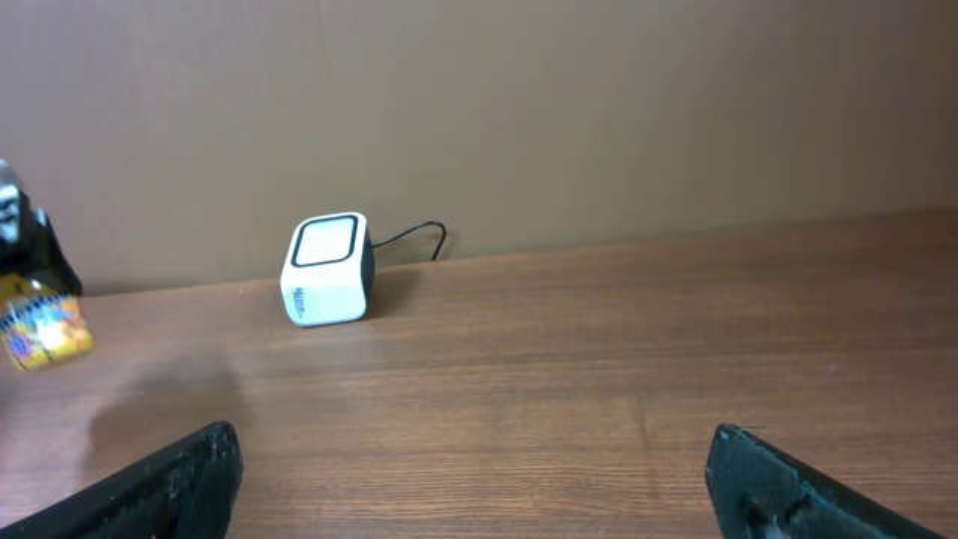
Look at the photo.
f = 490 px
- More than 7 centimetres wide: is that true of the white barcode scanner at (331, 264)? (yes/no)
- yes
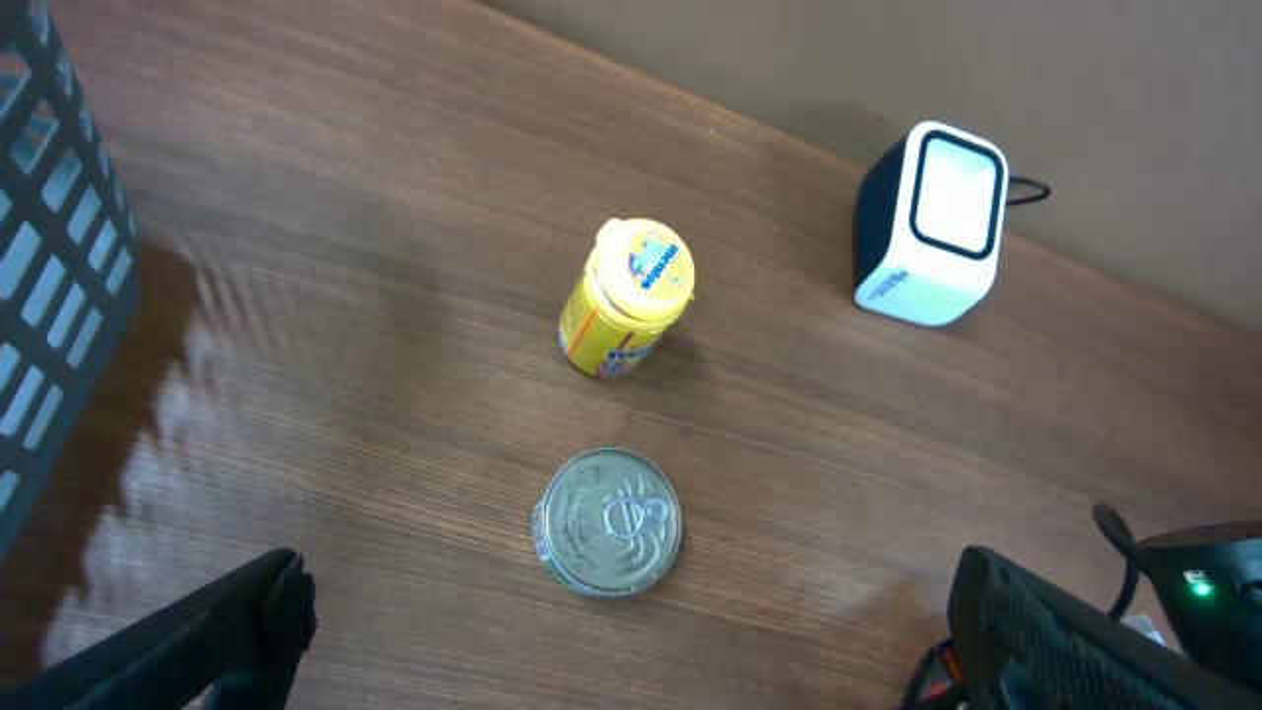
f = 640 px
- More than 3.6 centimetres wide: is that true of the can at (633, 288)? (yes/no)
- yes
